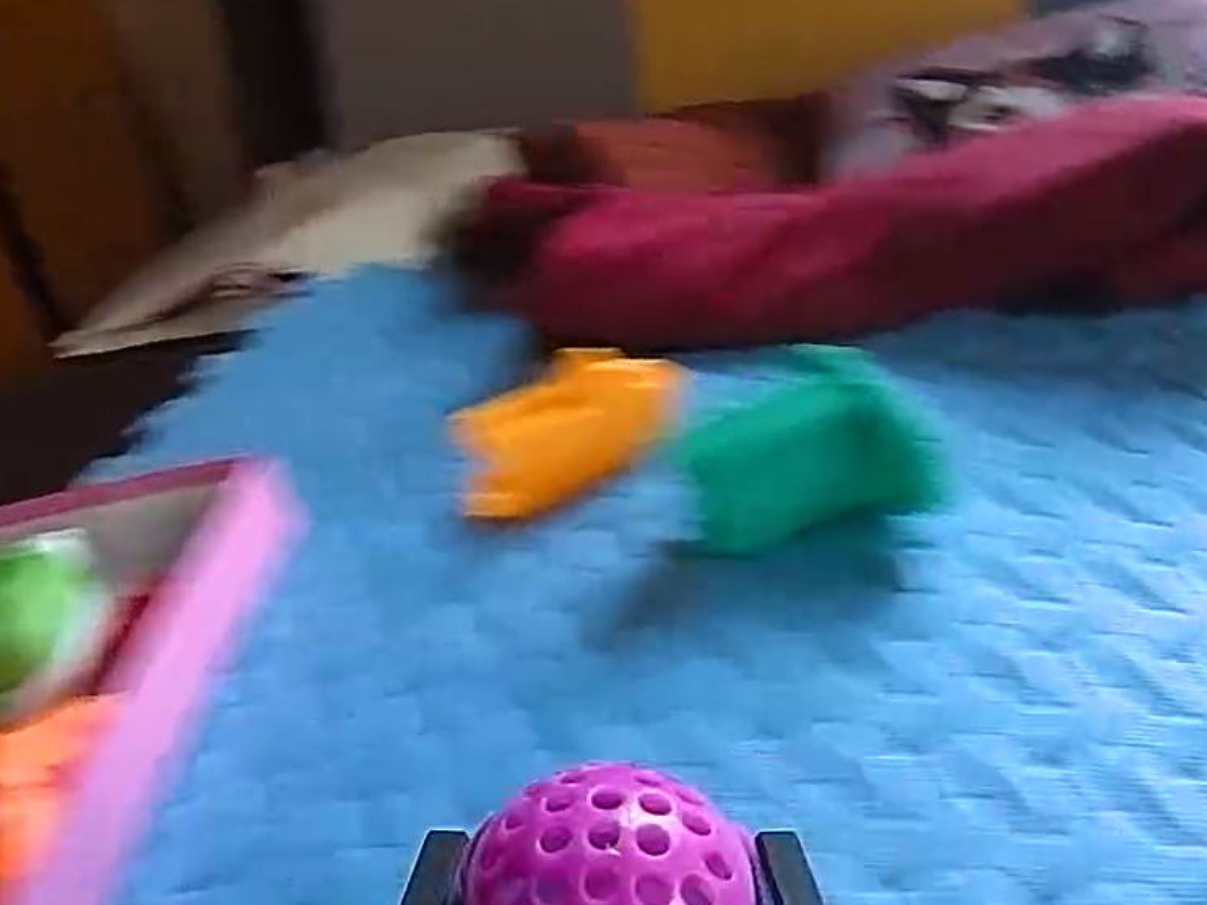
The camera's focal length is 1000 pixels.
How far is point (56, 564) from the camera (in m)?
0.287
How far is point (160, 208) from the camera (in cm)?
138.3
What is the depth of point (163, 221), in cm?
139.5
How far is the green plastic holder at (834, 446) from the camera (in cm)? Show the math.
Actual span ~ 6.0 cm
Opposite edges: (687, 473), (916, 413)
Span in pixels = sqrt((916 - 687)**2 + (473 - 413)**2) = 237 px
Distance from the camera = focal length * actual span / span in pixels = 1000 * 6.0 / 237 = 25.3 cm
